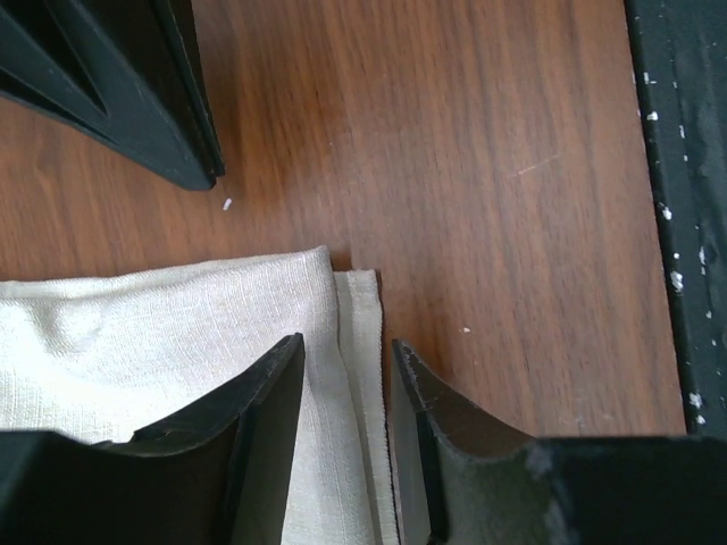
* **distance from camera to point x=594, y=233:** 0.16 m
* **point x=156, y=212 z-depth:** 0.19 m
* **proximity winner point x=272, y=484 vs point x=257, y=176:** point x=272, y=484
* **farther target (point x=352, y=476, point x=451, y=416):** point x=352, y=476
